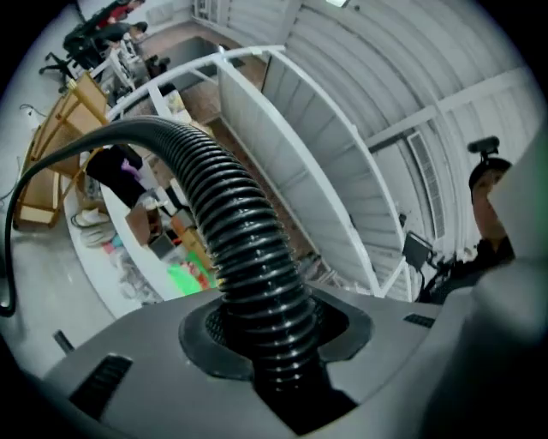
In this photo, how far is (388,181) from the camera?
121.2 cm

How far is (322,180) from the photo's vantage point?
0.57 meters

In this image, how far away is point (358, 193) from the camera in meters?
0.94

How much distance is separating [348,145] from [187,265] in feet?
3.91

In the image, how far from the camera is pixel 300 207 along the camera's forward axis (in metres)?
0.99

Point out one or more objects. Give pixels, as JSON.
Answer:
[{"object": "hose", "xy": [230, 224]}]

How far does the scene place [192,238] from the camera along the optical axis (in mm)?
764

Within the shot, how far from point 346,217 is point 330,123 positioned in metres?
0.65

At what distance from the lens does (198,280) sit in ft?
1.82

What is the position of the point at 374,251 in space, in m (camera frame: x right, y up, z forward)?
(1.038, -0.346, 1.143)

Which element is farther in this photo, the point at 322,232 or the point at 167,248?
the point at 322,232

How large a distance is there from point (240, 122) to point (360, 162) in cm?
90.4

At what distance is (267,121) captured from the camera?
557 millimetres

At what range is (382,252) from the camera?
1048 mm

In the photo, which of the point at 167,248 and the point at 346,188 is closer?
the point at 167,248

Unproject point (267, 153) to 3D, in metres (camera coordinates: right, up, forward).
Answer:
(-0.052, 0.445, 0.839)

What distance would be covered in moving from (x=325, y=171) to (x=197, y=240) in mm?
1182

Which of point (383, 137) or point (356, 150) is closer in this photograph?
point (356, 150)
